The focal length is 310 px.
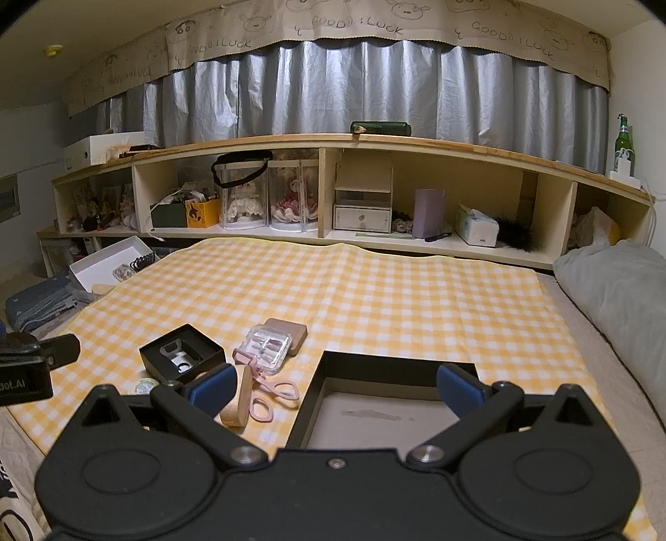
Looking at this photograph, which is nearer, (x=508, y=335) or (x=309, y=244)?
(x=508, y=335)

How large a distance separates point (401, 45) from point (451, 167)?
0.47m

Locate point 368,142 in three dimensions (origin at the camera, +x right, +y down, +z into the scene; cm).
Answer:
(7.0, -35.3, 69.6)

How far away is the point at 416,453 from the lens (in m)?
0.06

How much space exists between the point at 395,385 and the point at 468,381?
307 millimetres

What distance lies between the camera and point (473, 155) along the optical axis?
2.151 feet

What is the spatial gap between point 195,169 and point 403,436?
1.17 meters

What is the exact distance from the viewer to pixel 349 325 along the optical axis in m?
0.54

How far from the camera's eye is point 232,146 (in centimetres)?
75.9

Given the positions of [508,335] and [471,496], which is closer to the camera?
[471,496]

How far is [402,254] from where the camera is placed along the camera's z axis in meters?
0.81

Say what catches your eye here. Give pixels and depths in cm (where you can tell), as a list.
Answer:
- large black tray (387, 406): 38.0 cm
- grey pillow (616, 291)
- long wooden shelf (333, 144): 71.4 cm

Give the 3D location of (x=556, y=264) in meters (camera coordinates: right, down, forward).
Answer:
(0.584, -0.064, 0.685)

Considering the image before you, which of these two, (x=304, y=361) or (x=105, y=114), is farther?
(x=105, y=114)

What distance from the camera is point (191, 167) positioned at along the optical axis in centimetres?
106.7

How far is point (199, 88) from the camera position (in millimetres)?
956

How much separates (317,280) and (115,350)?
434 mm

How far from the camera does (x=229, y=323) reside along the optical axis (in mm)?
531
